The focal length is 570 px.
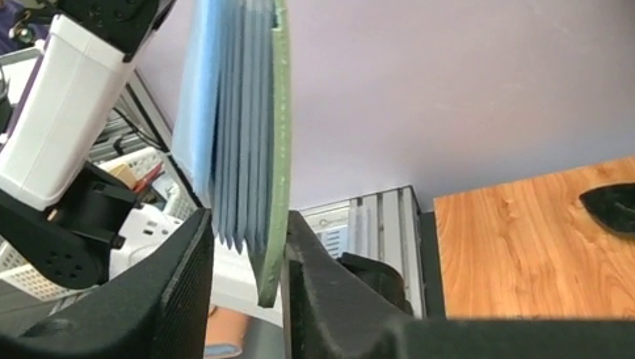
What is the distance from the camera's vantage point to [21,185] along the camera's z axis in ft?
1.368

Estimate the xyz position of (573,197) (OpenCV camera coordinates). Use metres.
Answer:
(0.300, 0.020, 0.692)

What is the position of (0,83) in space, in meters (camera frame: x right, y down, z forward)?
(-0.354, -0.107, 0.595)

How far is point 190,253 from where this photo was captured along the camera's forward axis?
111 millimetres

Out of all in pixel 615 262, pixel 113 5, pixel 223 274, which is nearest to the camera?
pixel 113 5

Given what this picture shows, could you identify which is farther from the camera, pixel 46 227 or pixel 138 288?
pixel 46 227

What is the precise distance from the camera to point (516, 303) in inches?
23.84

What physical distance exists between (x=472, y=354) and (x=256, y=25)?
0.091 metres

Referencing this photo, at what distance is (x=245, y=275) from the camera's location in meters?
0.474

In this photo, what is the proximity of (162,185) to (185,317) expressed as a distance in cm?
82.3

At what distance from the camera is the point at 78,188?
0.470 metres

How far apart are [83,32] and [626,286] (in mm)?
542

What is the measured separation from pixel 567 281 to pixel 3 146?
548 mm

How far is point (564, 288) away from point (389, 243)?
0.215m

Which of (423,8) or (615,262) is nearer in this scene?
(615,262)

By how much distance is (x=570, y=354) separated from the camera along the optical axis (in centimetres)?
3.4

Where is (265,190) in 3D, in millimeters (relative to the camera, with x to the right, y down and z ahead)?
(-11, 2, 118)

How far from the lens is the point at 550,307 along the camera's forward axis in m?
0.589

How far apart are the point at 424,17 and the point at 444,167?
217mm

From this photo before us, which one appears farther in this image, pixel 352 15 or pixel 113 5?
pixel 352 15

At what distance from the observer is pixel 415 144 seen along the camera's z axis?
30.47 inches

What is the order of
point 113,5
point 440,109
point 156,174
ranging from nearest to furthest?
point 113,5
point 440,109
point 156,174

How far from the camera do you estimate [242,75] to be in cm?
11.4
